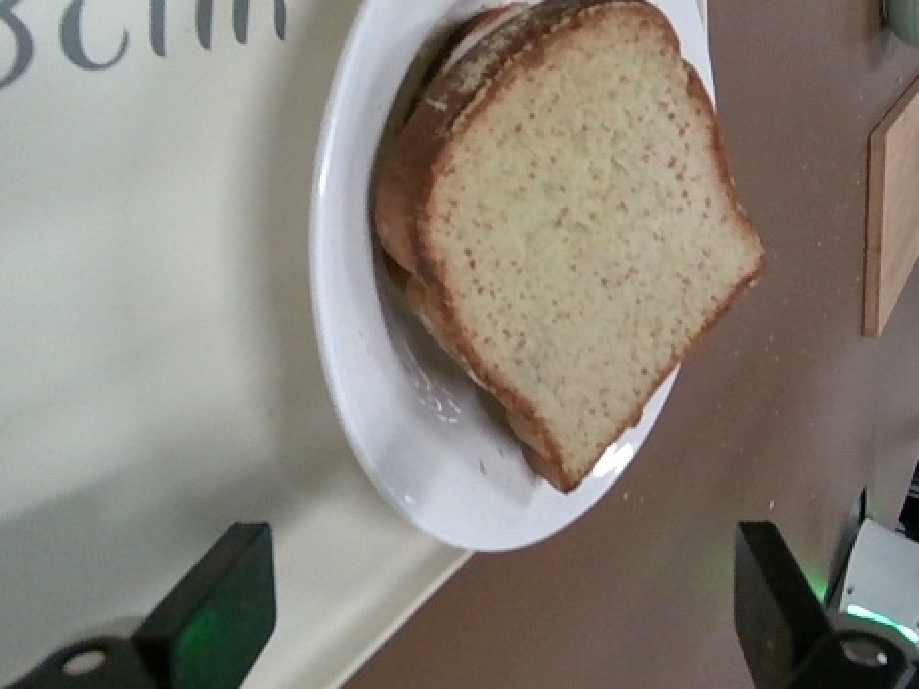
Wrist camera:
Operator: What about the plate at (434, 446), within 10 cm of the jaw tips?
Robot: yep
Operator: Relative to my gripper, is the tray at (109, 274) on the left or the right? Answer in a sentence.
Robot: With the gripper as reference, the tray at (109, 274) sits to the left.
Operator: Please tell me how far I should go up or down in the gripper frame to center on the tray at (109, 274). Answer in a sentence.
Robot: The up/down offset of the tray at (109, 274) from the tool axis, in the tool frame, is 2.2 in up.
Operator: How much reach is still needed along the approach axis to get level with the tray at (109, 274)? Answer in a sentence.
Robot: Along the tool axis, the tray at (109, 274) sits beyond the tool tip by 0.3 in.
